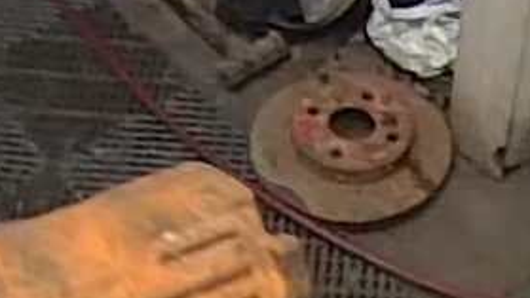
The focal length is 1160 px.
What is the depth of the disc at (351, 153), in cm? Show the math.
Opposite edges: (249, 145), (453, 145)
Real span: about 24.6 cm
Apparent span = 453 - 249 = 204 px
Distance = focal length * real span / apparent span = 1160 * 24.6 / 204 = 139.9 cm
